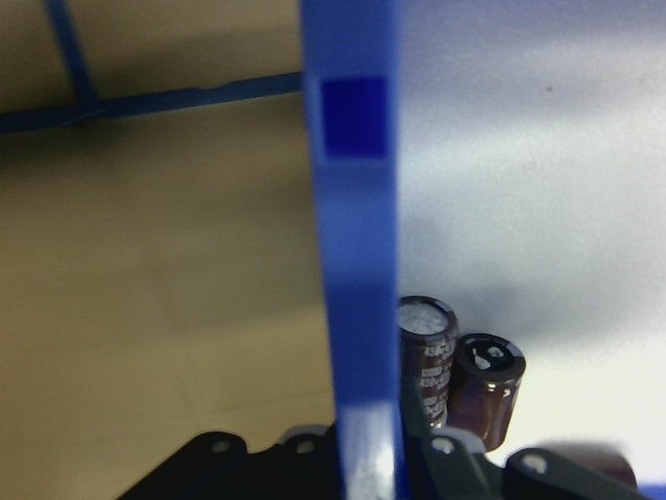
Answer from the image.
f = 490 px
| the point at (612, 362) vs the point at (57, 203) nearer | The point at (57, 203). |
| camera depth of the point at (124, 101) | 235 mm. |
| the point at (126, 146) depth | 244 mm. |
